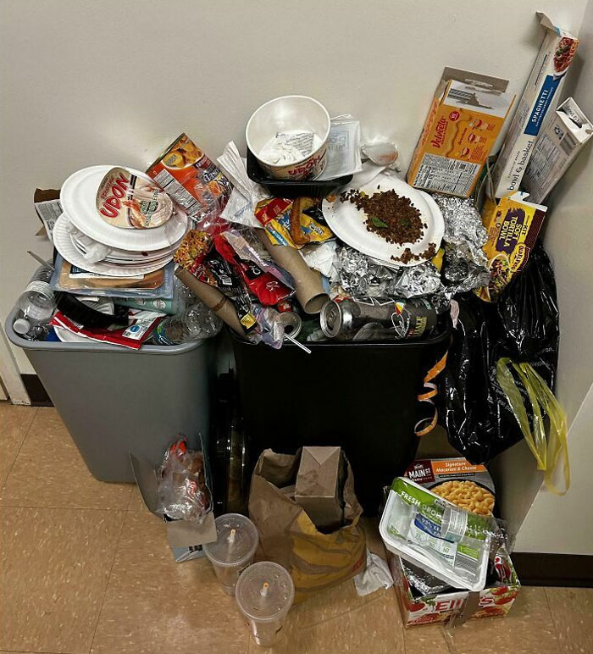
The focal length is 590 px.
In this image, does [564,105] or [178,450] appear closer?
[564,105]

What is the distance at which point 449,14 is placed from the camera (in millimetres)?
1062

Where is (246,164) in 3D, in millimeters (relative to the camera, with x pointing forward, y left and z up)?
(1183, 101, 325)

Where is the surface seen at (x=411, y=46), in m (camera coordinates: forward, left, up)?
(1.10, -0.21, 0.52)

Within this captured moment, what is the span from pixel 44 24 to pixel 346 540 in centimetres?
120

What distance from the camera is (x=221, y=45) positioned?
3.66ft

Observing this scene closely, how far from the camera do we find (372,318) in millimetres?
1111

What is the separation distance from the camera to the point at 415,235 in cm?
112

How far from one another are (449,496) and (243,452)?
0.50 m

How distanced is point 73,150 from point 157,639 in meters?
1.11

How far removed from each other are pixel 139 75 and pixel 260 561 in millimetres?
1073

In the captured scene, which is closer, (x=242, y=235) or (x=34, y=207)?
(x=242, y=235)

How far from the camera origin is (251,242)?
1.17 m

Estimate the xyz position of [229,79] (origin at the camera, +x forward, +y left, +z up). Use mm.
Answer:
(1158, 132, 486)

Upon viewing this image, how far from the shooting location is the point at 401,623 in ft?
4.50

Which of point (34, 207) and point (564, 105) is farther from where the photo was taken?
point (34, 207)

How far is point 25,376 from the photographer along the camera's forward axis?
5.75 ft

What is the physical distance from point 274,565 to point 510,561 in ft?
1.74

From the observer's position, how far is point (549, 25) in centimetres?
103

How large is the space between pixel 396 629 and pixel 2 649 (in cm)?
90

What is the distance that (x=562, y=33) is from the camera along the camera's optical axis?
1.02m
